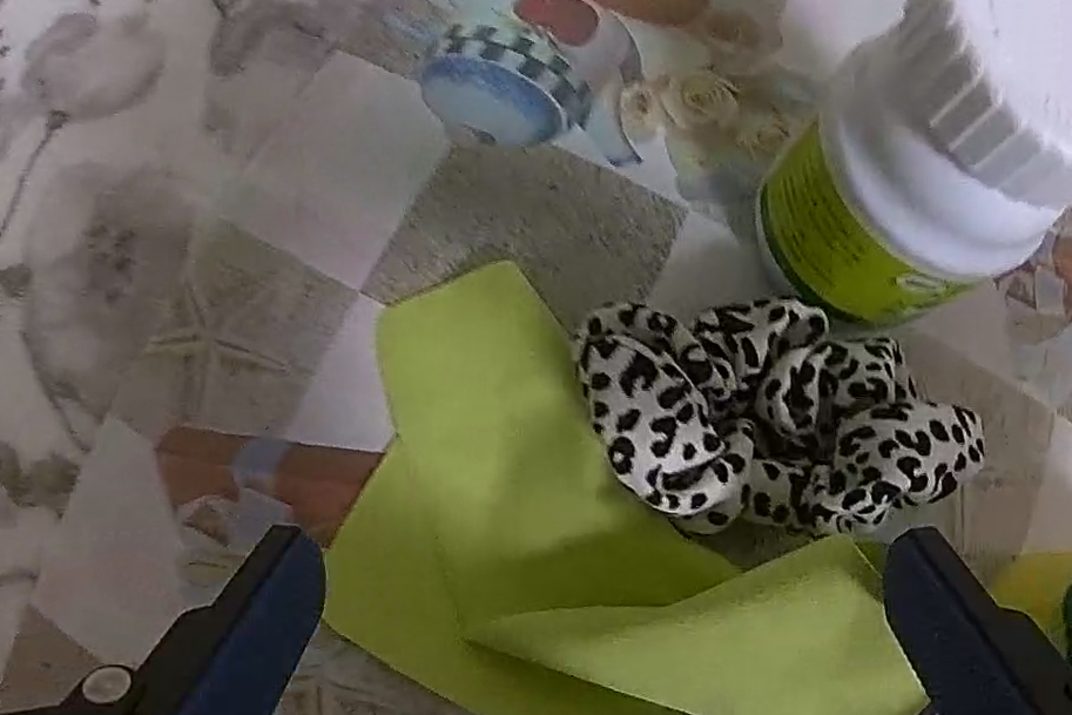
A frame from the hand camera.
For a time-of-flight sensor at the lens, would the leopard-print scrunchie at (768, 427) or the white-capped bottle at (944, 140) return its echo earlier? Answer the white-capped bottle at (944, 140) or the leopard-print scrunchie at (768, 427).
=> The white-capped bottle.
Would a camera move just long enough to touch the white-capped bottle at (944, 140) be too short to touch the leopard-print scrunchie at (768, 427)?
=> Yes.
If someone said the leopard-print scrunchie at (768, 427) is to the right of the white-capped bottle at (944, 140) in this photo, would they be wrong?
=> Yes.
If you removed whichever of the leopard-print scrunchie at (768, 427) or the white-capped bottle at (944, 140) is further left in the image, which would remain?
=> The white-capped bottle.
